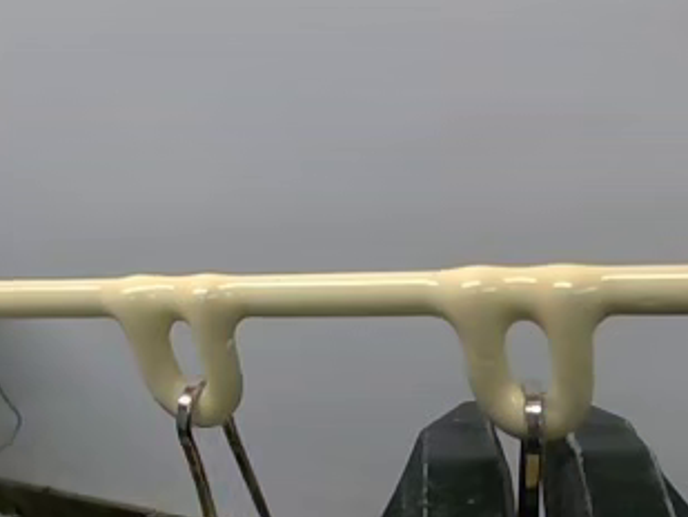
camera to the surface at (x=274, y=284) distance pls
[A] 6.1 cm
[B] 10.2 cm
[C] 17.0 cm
B

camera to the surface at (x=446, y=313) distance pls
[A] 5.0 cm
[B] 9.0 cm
B

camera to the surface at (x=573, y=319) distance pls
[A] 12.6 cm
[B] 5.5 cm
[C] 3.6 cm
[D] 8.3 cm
D

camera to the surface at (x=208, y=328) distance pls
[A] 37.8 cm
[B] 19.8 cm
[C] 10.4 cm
C

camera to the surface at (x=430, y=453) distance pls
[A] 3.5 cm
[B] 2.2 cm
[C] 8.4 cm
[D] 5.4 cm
C

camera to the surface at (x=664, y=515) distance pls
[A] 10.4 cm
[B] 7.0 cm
B

